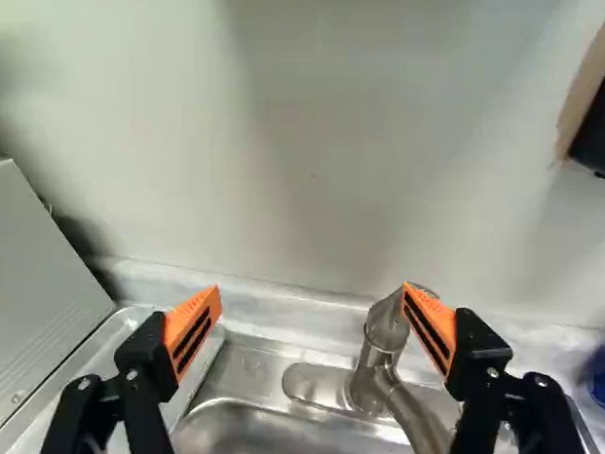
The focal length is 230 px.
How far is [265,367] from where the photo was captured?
388 millimetres

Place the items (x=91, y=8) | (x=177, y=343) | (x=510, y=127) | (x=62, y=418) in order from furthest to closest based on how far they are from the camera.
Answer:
(x=91, y=8)
(x=510, y=127)
(x=177, y=343)
(x=62, y=418)

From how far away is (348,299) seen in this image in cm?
38.4

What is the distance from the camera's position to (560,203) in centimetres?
24.5

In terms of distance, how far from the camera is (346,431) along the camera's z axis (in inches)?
12.34

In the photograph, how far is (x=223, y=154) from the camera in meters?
0.31

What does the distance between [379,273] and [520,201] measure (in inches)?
7.51

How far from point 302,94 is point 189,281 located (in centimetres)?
36.8

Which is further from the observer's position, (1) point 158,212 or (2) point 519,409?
(1) point 158,212

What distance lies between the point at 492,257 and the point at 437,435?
23.0cm

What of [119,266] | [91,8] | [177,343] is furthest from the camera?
[119,266]

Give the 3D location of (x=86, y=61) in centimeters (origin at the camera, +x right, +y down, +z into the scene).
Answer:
(-25.6, -19.5, 28.2)

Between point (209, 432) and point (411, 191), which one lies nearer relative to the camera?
point (411, 191)

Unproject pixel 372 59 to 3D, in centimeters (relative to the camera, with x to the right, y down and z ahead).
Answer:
(6.6, -15.7, 22.2)

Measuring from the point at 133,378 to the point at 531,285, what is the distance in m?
0.44

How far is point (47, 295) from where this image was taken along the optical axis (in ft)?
1.14

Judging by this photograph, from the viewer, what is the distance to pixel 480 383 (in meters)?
0.09

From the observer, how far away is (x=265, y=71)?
0.810 ft

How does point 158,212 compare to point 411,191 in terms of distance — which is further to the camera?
point 158,212

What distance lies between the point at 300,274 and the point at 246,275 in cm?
10.2

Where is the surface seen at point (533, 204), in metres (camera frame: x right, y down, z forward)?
(0.262, -0.026, 0.252)

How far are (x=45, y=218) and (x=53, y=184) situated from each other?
10.4cm

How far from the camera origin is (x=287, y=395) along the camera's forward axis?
0.35 metres
